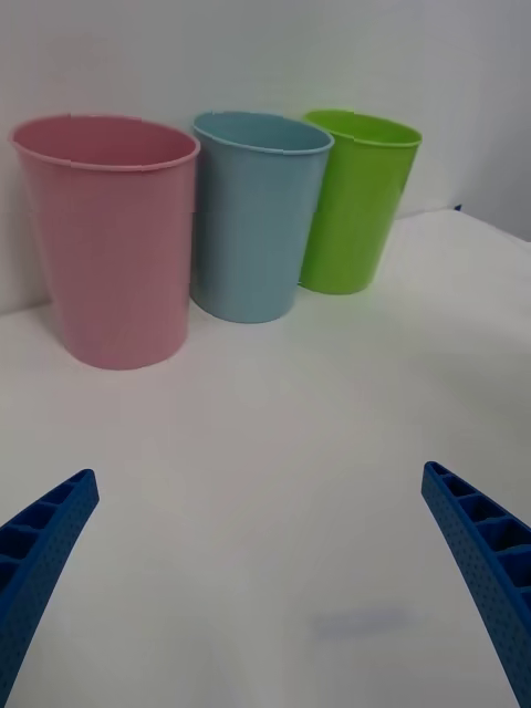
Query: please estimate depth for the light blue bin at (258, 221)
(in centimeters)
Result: 48.8 cm
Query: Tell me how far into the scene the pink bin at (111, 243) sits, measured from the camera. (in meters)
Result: 0.386 m
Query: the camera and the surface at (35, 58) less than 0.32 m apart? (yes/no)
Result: No
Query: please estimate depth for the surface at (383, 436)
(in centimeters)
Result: 45.4 cm
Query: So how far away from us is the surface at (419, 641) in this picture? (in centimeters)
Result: 30.5 cm
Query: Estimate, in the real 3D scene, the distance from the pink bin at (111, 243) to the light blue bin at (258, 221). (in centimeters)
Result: 17.3 cm
